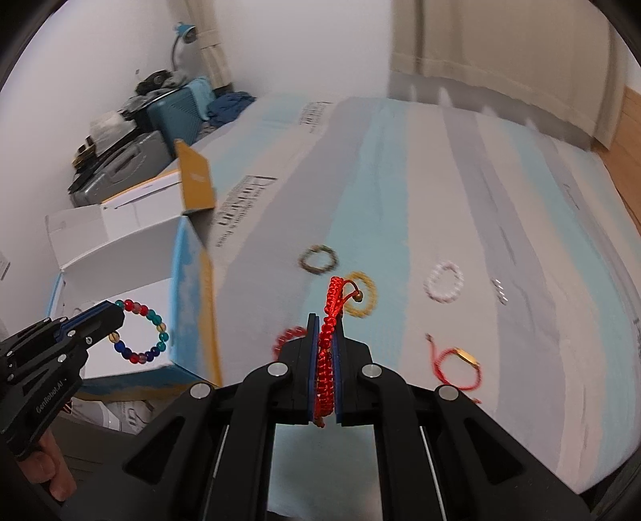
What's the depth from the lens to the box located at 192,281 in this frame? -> 29.7 cm
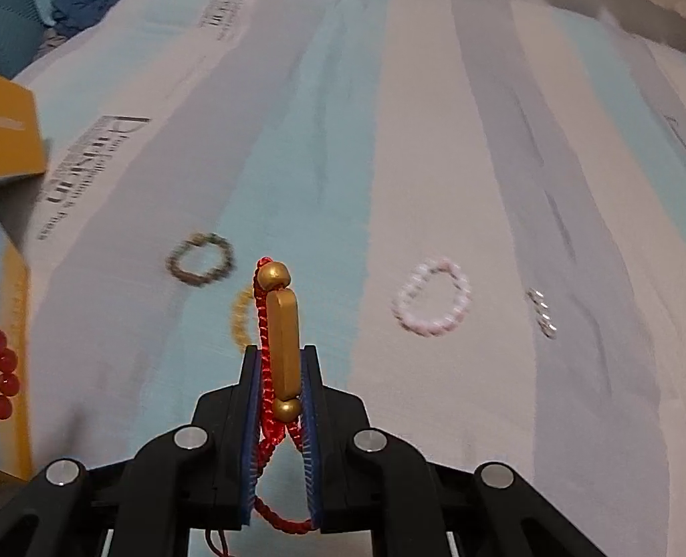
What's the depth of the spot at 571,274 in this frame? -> 36.4 cm
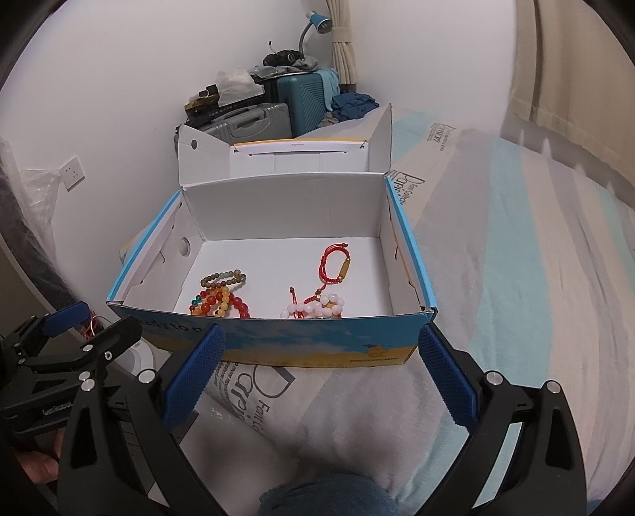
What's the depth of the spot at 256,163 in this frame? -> 55.2 cm
